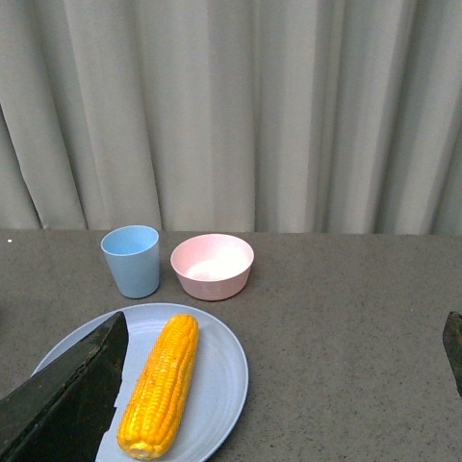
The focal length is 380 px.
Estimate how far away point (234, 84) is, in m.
0.582
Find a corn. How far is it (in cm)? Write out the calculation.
Pixel: (161, 385)
Edges: (140, 378), (187, 395)
Size in pixels = sqrt((187 - 140)^2 + (395 - 378)^2) = 50 px
Actual size ≈ 4.8 cm
Distance from the camera = focal length * actual size / size in pixels = 380 * 4.8 / 50 = 36.5 cm
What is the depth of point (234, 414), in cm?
36.2
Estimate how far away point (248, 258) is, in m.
0.564
